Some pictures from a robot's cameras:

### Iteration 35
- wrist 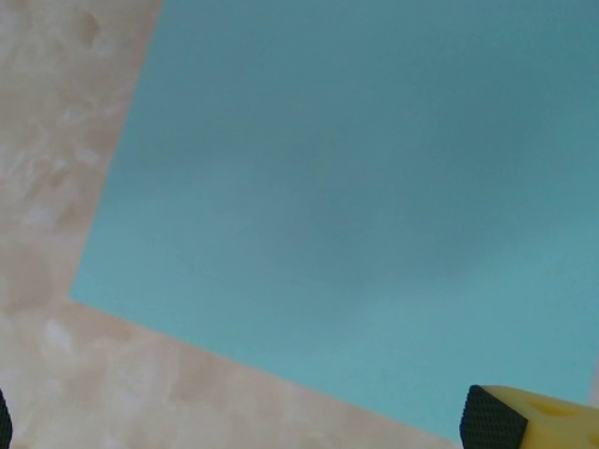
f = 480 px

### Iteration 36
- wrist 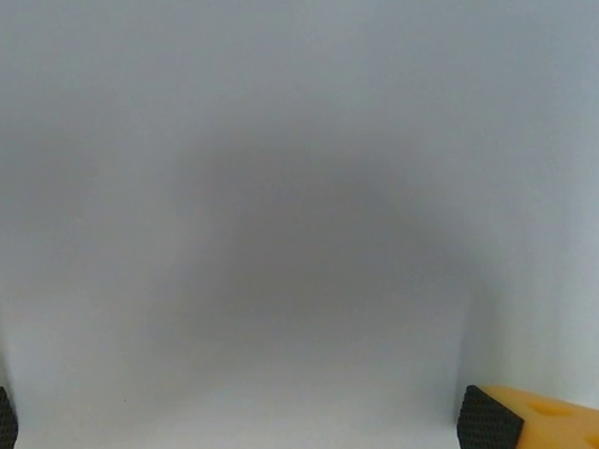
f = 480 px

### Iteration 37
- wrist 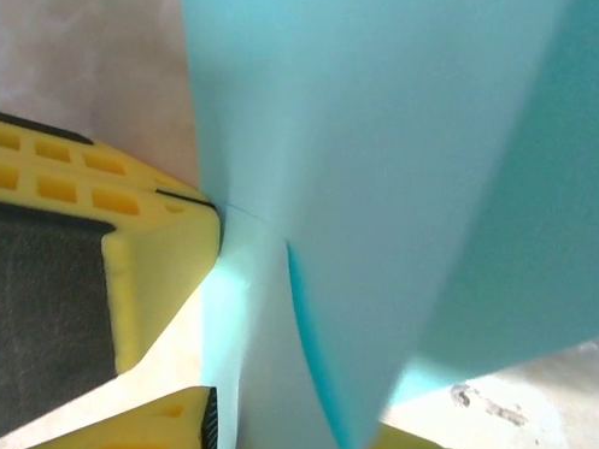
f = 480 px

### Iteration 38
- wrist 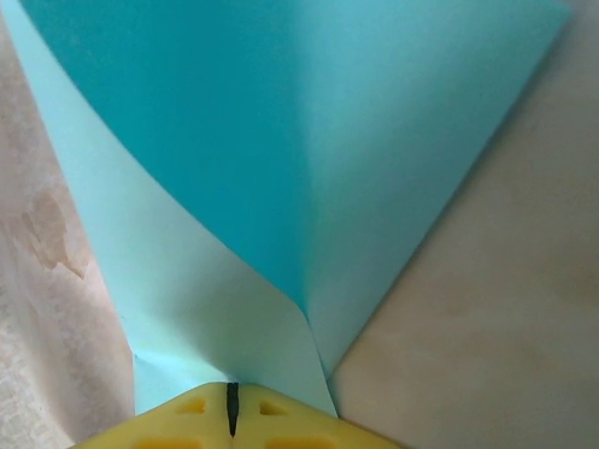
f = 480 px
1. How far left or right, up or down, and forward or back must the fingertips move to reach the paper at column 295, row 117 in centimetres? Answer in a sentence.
The three-part move needed to put the fingertips on the paper at column 295, row 117 is 0.8 centimetres to the right, 5.8 centimetres up and 0.4 centimetres back.
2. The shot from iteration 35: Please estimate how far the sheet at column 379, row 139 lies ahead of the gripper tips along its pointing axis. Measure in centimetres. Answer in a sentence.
Ignoring sideways offset, the sheet at column 379, row 139 is ahead of the fingertips along the tool axis by 11.2 centimetres.
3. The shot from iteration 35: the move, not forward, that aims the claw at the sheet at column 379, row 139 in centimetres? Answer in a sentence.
To center the sheet at column 379, row 139 on the tool axis, the gripper moves 5.7 centimetres to the right and 2.4 centimetres up.
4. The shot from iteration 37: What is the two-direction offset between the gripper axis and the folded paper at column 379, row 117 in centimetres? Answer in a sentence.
Centering the claw on the folded paper at column 379, row 117 means moving it 2.5 centimetres to the right and 5.4 centimetres up.
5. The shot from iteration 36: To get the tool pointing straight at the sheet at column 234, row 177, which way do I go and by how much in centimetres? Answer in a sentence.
Aiming the tool tip at the sheet at column 234, row 177 without moving forward requires 0.1 centimetres to the left and 4.3 centimetres up.
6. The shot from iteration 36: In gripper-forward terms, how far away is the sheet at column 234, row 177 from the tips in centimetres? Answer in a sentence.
For the fingertips to be even with the sheet at column 234, row 177, the arm must advance 1.3 centimetres.
